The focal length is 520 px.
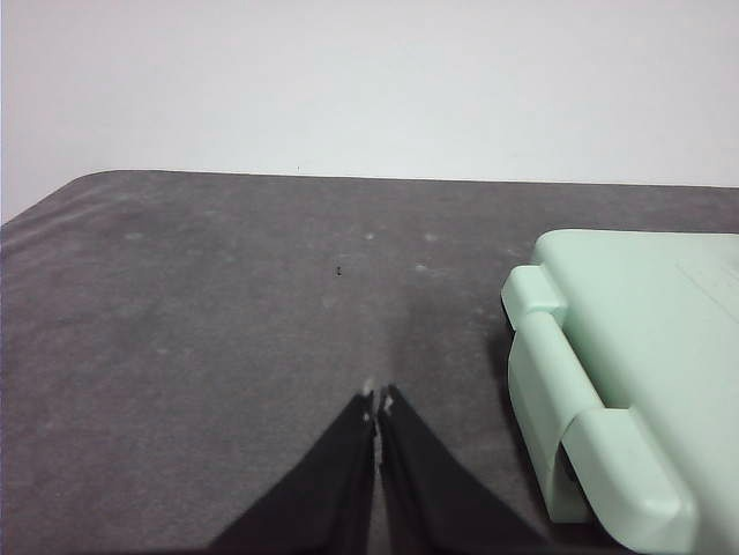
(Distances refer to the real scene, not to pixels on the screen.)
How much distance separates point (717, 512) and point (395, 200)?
1.689ft

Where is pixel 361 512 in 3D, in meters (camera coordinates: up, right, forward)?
(-0.042, -0.003, 0.095)

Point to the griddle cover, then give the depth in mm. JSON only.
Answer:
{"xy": [635, 348], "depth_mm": 230}

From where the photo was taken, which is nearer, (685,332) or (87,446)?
(685,332)

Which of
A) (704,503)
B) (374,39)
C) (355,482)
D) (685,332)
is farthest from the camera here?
(374,39)

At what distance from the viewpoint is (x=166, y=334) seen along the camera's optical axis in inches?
14.93

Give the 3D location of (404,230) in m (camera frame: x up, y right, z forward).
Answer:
(0.051, 0.028, 0.561)

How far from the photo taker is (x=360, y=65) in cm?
65.0

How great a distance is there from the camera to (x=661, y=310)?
25.9 cm

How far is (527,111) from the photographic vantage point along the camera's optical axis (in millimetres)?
682

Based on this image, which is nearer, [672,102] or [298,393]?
[298,393]

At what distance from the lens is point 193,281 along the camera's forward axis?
448 mm

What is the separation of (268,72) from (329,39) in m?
0.085

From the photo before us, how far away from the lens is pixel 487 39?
0.640 meters

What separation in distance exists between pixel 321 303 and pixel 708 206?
1.728 ft

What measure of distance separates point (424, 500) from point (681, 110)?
0.766 meters

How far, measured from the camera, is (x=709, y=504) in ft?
0.538

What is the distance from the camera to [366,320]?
0.404 meters
